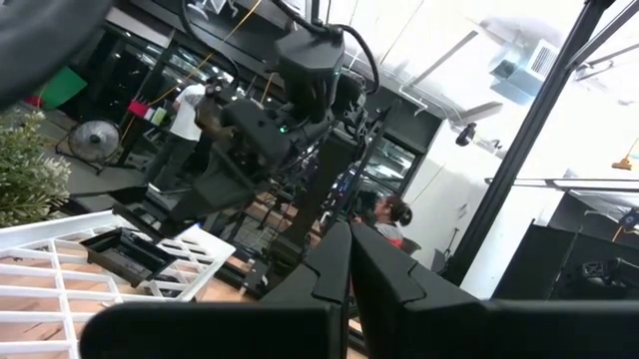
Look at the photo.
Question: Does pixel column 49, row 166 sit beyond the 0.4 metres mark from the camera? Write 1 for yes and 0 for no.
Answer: 0

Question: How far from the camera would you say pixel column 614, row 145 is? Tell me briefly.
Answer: I'd say 2.76 metres.

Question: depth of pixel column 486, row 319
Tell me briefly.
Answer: Roughly 0.04 metres from the viewpoint.

